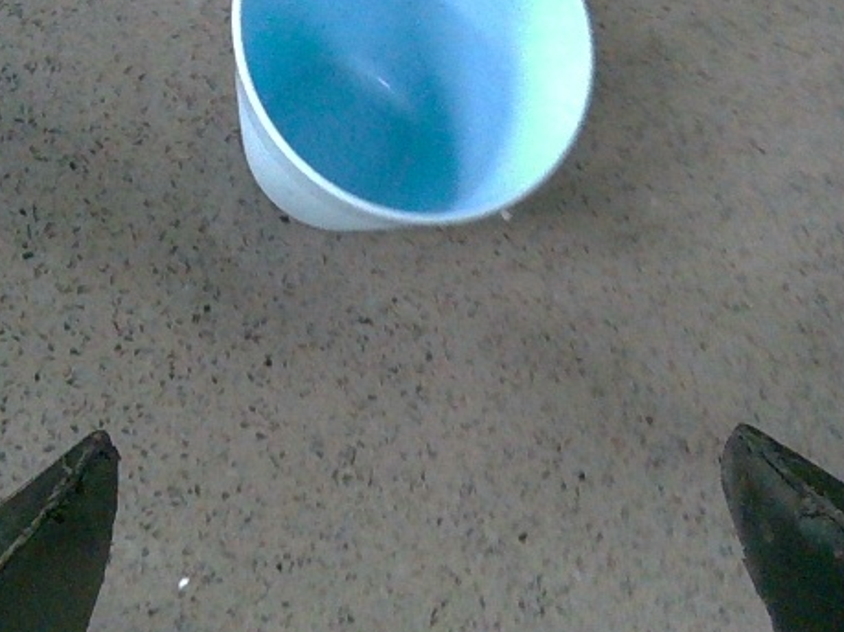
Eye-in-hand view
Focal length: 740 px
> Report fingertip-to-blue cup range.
Around 13.5 cm
